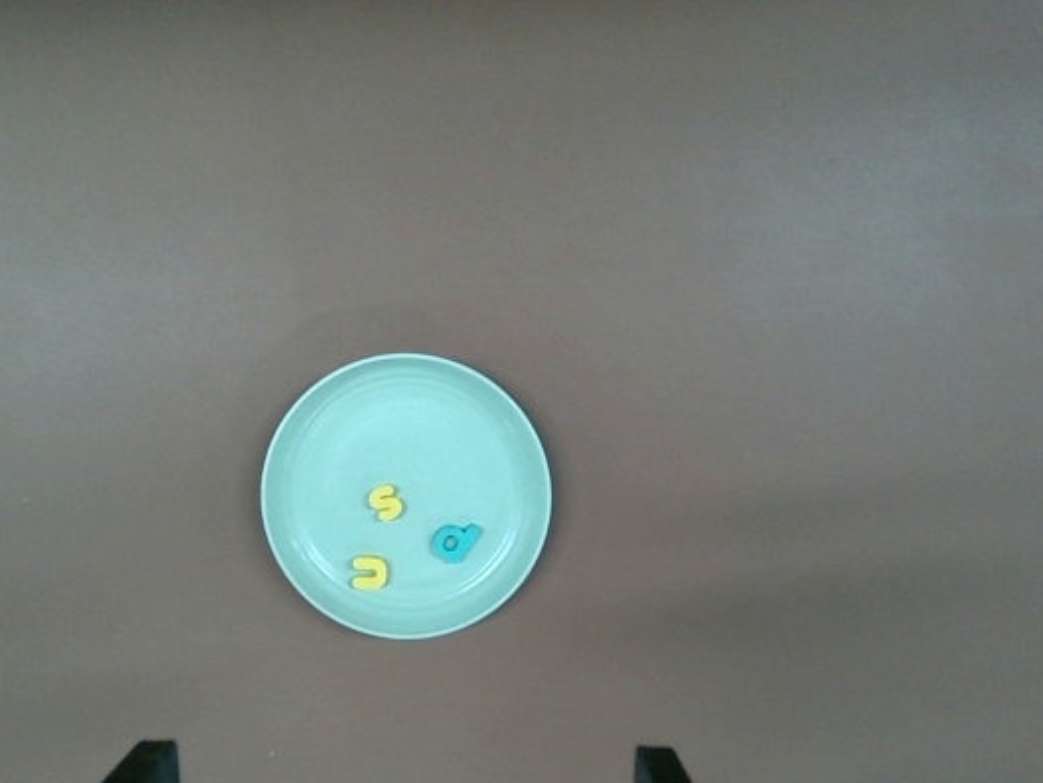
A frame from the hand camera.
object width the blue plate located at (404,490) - 20cm.
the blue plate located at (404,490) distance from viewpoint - 55cm.
